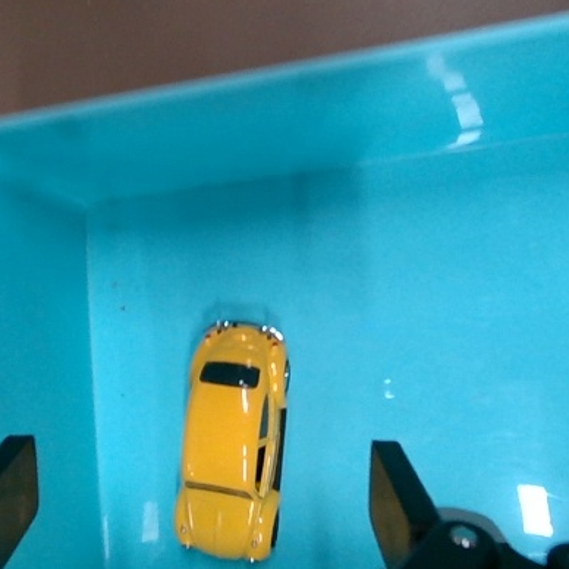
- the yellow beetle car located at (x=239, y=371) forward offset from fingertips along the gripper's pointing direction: 10 cm
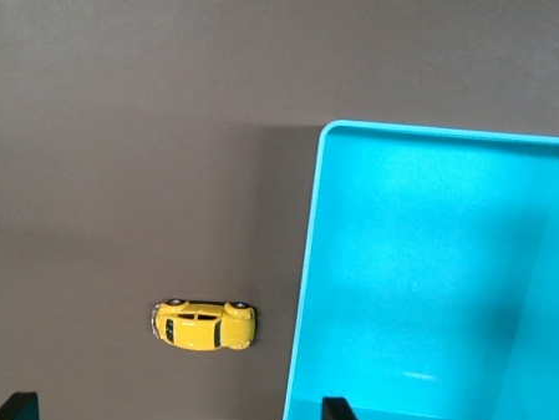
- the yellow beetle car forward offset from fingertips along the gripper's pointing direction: 32 cm
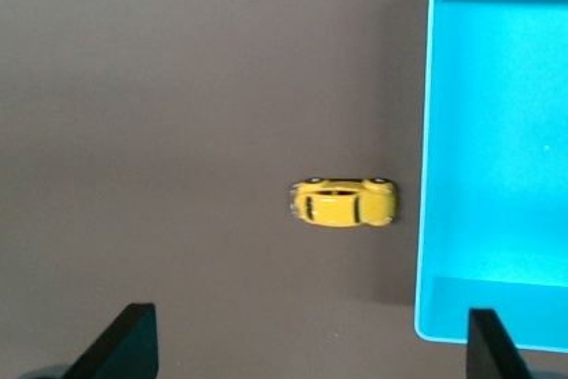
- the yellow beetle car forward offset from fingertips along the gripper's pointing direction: 38 cm
